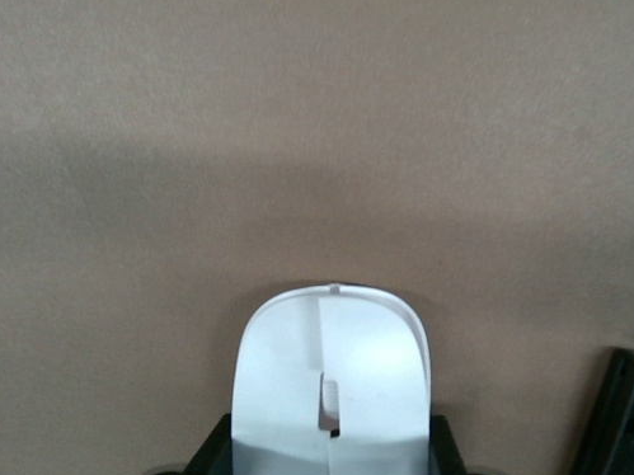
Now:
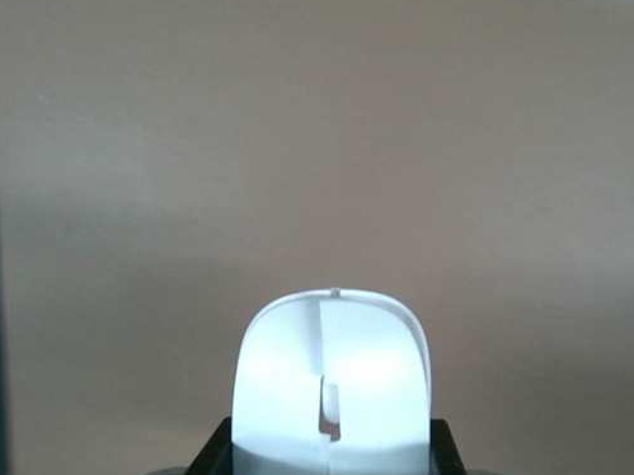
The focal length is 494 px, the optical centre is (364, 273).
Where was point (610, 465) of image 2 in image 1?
[485, 239]
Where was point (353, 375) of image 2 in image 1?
moved
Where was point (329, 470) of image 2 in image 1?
moved
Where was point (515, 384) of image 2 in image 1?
[250, 30]
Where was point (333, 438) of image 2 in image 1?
moved
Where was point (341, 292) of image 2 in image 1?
moved
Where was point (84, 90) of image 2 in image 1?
out of view
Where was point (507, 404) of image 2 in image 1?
[234, 83]
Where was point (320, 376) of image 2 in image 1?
moved
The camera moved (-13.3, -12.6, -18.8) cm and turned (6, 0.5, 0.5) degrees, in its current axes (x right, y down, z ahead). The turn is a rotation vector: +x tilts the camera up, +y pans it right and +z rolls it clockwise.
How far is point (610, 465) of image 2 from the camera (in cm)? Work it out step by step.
In image 1: (485, 239)
Lens distortion: small
Without the rotation = (485, 239) rotated by (-6, -0.5, -0.5) degrees = (480, 290)
Parallax in y = 290 − 465 = -175 px
Pixels from centre = 290 − 273 = 17 px
Depth = (focal length × move down − pixels from centre × move ahead) ÷ parallax = (494 × (-12.6) − 17 × (-18.8)) ÷ (-175) = (-6224.4 − (-319.6)) ÷ (-175) = -5904.8 ÷ (-175) = 33.7 cm
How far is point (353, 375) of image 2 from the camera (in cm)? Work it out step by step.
In image 1: it moved, so can't triangulate
Depth by eye ≈ 12.8 cm
